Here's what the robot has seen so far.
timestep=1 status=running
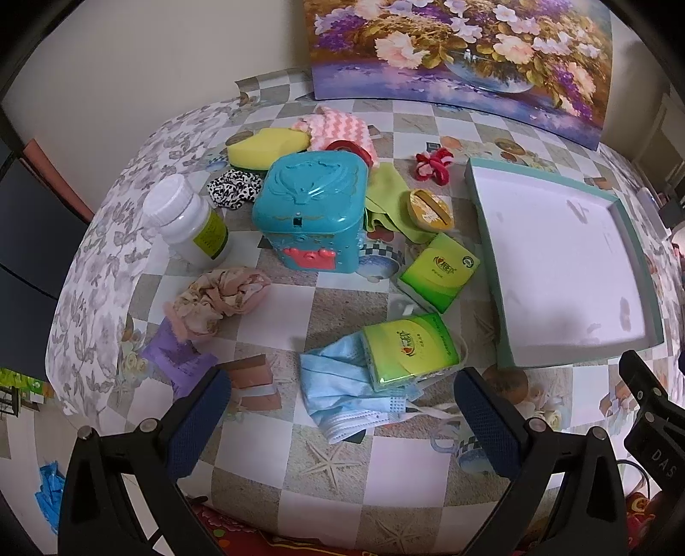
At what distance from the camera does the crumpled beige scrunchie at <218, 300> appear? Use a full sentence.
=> The crumpled beige scrunchie at <218, 300> sits 216 millimetres from the camera.
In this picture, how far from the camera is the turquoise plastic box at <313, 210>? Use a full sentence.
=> The turquoise plastic box at <313, 210> is at a depth of 168 millimetres.
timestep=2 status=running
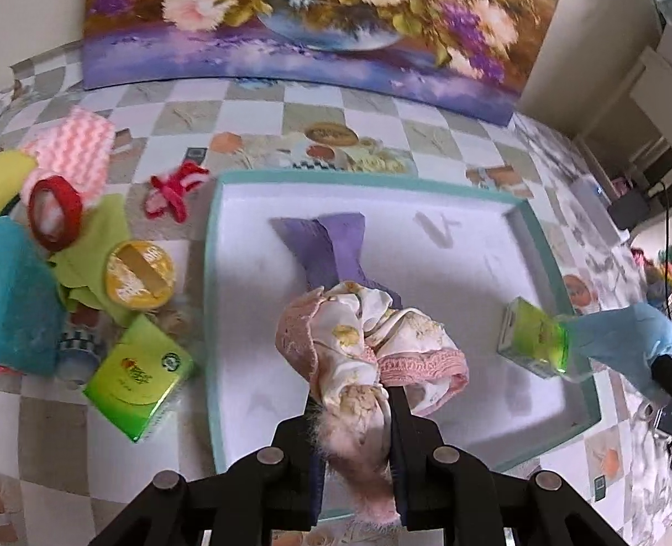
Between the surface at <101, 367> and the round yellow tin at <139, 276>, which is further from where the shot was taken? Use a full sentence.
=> Between the round yellow tin at <139, 276> and the surface at <101, 367>, the greater distance from the camera belongs to the round yellow tin at <139, 276>.
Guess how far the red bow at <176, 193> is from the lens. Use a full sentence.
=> The estimated depth of the red bow at <176, 193> from the camera is 227 millimetres.
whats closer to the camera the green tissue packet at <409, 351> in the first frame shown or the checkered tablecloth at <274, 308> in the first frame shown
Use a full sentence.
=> Between the checkered tablecloth at <274, 308> in the first frame shown and the green tissue packet at <409, 351> in the first frame shown, the nearer to the camera turns out to be the green tissue packet.
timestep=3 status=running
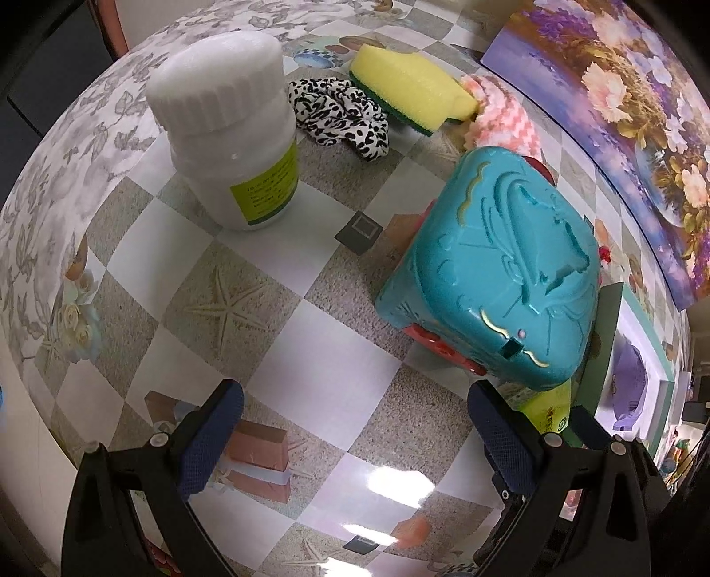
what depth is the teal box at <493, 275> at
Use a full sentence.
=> The distance from the camera to the teal box at <493, 275> is 71 millimetres.
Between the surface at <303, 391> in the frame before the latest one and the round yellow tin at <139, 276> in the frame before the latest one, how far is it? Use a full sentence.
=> The direct distance between the round yellow tin at <139, 276> in the frame before the latest one and the surface at <303, 391> in the frame before the latest one works out to 130 millimetres.
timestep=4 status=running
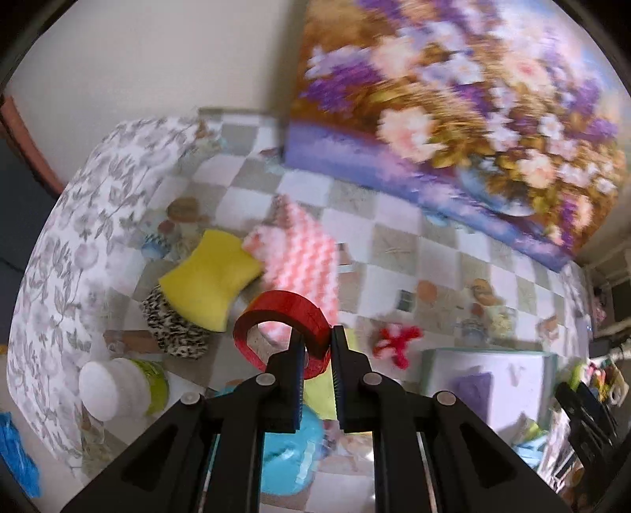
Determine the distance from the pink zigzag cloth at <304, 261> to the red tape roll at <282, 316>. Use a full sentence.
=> The real-world distance between the pink zigzag cloth at <304, 261> and the red tape roll at <282, 316> is approximately 147 millimetres.
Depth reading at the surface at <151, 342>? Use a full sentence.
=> The estimated depth of the surface at <151, 342> from the camera is 223 millimetres.
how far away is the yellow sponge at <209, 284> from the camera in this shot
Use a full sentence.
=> As far as I can tell, the yellow sponge at <209, 284> is 207 millimetres from the camera.
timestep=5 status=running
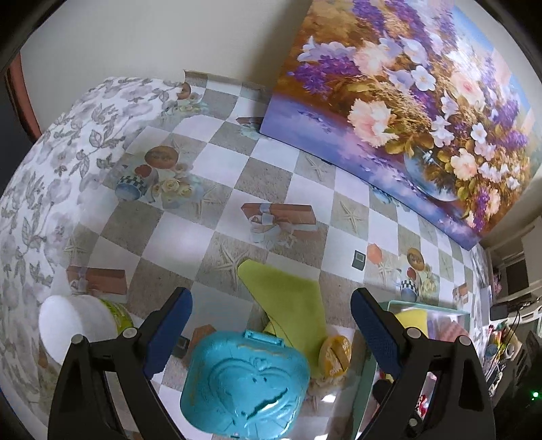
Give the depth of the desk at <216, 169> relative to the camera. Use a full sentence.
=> The distance between the lens and the desk at <216, 169> is 263 millimetres.
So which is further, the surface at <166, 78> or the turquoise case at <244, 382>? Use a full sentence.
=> Between the surface at <166, 78> and the turquoise case at <244, 382>, the greater distance from the camera belongs to the surface at <166, 78>.
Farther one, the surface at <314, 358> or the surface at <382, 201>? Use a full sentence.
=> Looking at the surface at <314, 358> and the surface at <382, 201>, the one further back is the surface at <382, 201>.
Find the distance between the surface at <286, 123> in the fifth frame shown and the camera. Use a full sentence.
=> The distance between the camera and the surface at <286, 123> in the fifth frame shown comes out to 285 millimetres.
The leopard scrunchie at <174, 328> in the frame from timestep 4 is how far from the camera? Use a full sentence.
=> Along the camera's viewing axis, the leopard scrunchie at <174, 328> in the frame from timestep 4 is 199 millimetres out.
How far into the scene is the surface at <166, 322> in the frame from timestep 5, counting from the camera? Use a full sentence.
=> The distance from the camera to the surface at <166, 322> in the frame from timestep 5 is 81 millimetres.
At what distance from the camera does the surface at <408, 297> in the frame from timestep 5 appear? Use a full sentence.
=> The estimated depth of the surface at <408, 297> in the frame from timestep 5 from the camera is 261 millimetres.
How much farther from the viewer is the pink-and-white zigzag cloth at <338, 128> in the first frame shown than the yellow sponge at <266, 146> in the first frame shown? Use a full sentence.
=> The difference in camera distance, the pink-and-white zigzag cloth at <338, 128> in the first frame shown minus the yellow sponge at <266, 146> in the first frame shown, is 40 millimetres.
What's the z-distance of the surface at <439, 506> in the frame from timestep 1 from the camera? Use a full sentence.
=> The camera is separated from the surface at <439, 506> in the frame from timestep 1 by 151 millimetres.
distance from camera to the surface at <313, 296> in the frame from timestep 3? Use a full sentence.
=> The distance between the camera and the surface at <313, 296> in the frame from timestep 3 comes out to 149 millimetres.
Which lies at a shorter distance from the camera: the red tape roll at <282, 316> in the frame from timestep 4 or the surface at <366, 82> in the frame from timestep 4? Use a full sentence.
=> Of the red tape roll at <282, 316> in the frame from timestep 4 and the surface at <366, 82> in the frame from timestep 4, the camera is closer to the red tape roll at <282, 316> in the frame from timestep 4.
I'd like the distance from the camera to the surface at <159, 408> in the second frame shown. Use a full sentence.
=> The surface at <159, 408> in the second frame shown lies at roughly 162 millimetres from the camera.
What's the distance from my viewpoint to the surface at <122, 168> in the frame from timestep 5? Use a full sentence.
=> The surface at <122, 168> in the frame from timestep 5 appears at a camera distance of 227 millimetres.
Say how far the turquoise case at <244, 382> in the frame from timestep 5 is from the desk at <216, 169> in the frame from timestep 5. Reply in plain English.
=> Straight-line distance, the turquoise case at <244, 382> in the frame from timestep 5 to the desk at <216, 169> in the frame from timestep 5: 245 millimetres.
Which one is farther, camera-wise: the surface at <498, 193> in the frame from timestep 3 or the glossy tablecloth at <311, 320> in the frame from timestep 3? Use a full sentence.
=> Looking at the surface at <498, 193> in the frame from timestep 3 and the glossy tablecloth at <311, 320> in the frame from timestep 3, the one further back is the glossy tablecloth at <311, 320> in the frame from timestep 3.
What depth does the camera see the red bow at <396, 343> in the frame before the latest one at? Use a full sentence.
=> The red bow at <396, 343> in the frame before the latest one appears at a camera distance of 231 millimetres.
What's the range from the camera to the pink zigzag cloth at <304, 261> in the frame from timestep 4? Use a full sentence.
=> The depth of the pink zigzag cloth at <304, 261> in the frame from timestep 4 is 253 millimetres.
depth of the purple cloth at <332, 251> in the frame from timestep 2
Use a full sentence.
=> The purple cloth at <332, 251> in the frame from timestep 2 has a depth from the camera of 206 millimetres.
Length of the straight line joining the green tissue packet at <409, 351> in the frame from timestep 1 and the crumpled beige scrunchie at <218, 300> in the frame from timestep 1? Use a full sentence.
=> As the crow flies, the green tissue packet at <409, 351> in the frame from timestep 1 to the crumpled beige scrunchie at <218, 300> in the frame from timestep 1 is 165 millimetres.
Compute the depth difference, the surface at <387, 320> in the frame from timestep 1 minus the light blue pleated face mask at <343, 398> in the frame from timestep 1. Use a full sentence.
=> The surface at <387, 320> in the frame from timestep 1 is farther from the camera than the light blue pleated face mask at <343, 398> in the frame from timestep 1 by 40 millimetres.
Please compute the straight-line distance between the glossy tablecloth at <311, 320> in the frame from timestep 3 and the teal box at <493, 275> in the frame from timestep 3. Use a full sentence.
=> The distance of the glossy tablecloth at <311, 320> in the frame from timestep 3 from the teal box at <493, 275> in the frame from timestep 3 is about 101 millimetres.
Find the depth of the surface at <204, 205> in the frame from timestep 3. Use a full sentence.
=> The surface at <204, 205> in the frame from timestep 3 is at a depth of 116 millimetres.
